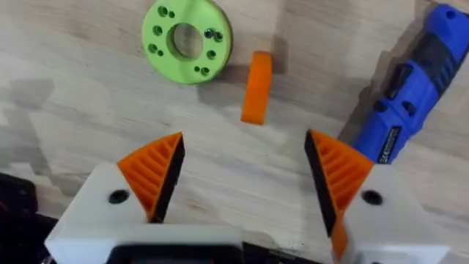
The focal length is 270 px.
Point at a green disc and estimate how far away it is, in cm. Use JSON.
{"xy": [186, 70], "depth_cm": 27.9}
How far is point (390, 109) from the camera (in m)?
0.26
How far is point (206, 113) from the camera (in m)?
0.32
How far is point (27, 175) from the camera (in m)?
0.40
